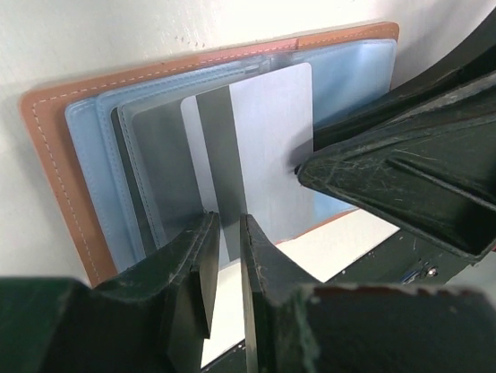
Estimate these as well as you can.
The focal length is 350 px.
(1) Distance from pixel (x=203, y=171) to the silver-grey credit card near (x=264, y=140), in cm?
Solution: 2.9 centimetres.
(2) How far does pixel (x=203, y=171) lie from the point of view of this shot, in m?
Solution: 0.142 metres.
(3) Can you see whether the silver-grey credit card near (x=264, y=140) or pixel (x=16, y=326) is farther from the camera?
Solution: The silver-grey credit card near (x=264, y=140).
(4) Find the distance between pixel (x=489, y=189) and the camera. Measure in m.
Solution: 0.138 metres.
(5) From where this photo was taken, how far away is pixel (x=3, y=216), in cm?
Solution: 11.6 centimetres.
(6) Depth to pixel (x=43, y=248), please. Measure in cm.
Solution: 12.8 centimetres.
